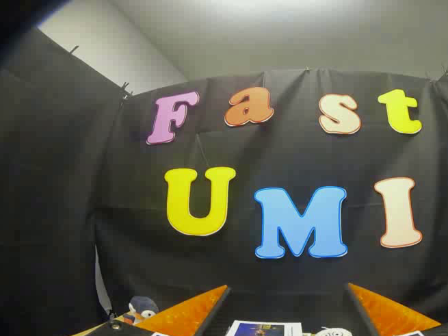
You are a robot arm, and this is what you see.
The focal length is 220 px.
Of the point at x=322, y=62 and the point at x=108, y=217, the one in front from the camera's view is the point at x=108, y=217.
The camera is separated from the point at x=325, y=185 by 80.7 centimeters.
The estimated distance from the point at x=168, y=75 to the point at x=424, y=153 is 298.9 centimeters.
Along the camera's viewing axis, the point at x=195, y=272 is 87.8 centimeters out.
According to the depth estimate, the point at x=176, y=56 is 285.0 centimeters from the camera.
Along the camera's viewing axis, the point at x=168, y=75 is 278.4 centimeters out.
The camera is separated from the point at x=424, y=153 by 66.3 centimeters.
